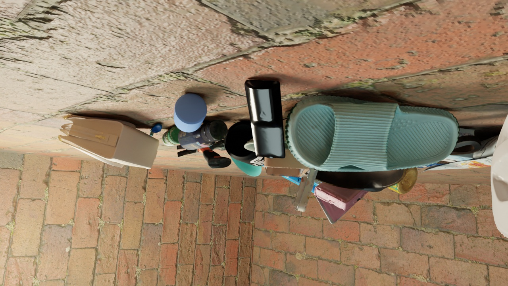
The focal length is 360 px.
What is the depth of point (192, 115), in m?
0.573
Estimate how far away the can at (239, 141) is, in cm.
77.5
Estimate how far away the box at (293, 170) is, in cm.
66.6
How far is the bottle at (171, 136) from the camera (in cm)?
87.1
